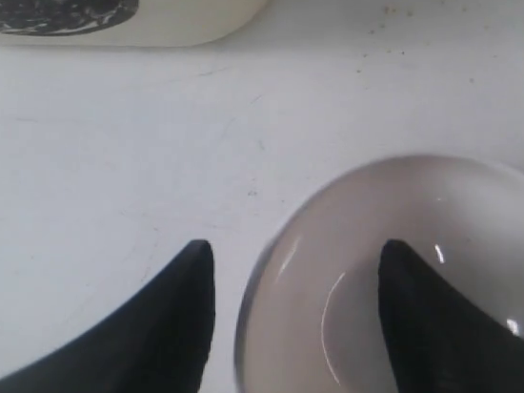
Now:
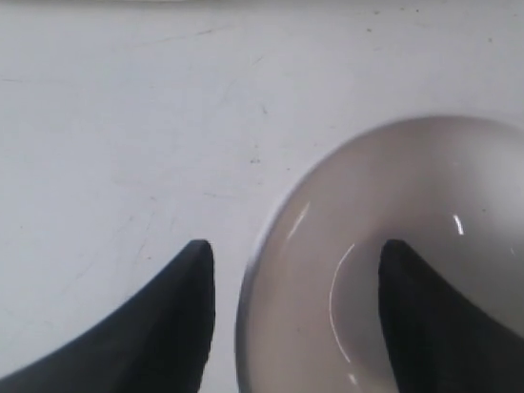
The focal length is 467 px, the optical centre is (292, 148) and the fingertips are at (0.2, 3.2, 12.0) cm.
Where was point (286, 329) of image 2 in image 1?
[279, 350]
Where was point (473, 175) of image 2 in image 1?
[453, 207]
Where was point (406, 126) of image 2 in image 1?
[395, 163]
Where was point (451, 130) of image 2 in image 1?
[434, 168]
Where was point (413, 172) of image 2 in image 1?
[400, 204]
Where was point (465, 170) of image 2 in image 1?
[446, 203]
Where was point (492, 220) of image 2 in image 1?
[474, 249]
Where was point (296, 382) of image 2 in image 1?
out of view
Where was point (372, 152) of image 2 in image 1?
[364, 186]
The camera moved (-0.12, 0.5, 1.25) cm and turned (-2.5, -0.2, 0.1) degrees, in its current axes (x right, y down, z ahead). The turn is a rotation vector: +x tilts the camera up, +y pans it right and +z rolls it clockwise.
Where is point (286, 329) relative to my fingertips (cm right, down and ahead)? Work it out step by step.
Same point in image 1: (279, 350)
Lens distortion: small
Without the rotation = (279, 350) rotated by (2.5, 0.2, -0.1) degrees = (281, 326)
Parallax in x = 281 - 286 = -5 px, too small to triangulate
Depth by eye ≈ 13.5 cm
Right of the camera = (x - centre x) * depth / focal length = (286 - 292) * 13.5 / 467 = -0.2 cm
Down from the camera = (y - centre y) * depth / focal length = (329 - 148) * 13.5 / 467 = 5.2 cm
Offset = (right, down, depth) - fingertips = (-0.2, 5.2, 13.5) - (0.2, 3.2, 12.0) = (-0.4, 2.0, 1.5) cm
Would closing now pinch that exact spot? no
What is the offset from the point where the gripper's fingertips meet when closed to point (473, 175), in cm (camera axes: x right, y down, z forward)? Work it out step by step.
Same point in image 1: (453, 207)
Lens distortion: small
Without the rotation = (453, 207) rotated by (2.5, 0.2, -0.1) degrees = (454, 186)
Parallax in x = 454 - 473 = -19 px
Pixels from centre = 454 - 292 = 162 px
Depth = (focal length * move right - pixels from centre * move ahead) / parallax = (467 * (-0.12) - 162 * 1.25) / (-19) = (-56.04 - 202.5) / (-19) = -258.54 / (-19) = 13.6 cm
Right of the camera = (x - centre x) * depth / focal length = (473 - 292) * 13.6 / 467 = 5.3 cm
Down from the camera = (y - centre y) * depth / focal length = (175 - 148) * 13.6 / 467 = 0.8 cm
Offset = (right, down, depth) - fingertips = (5.3, 0.8, 13.6) - (0.2, 3.2, 12.0) = (5.1, -2.4, 1.6) cm
Would closing now pinch that exact spot? no
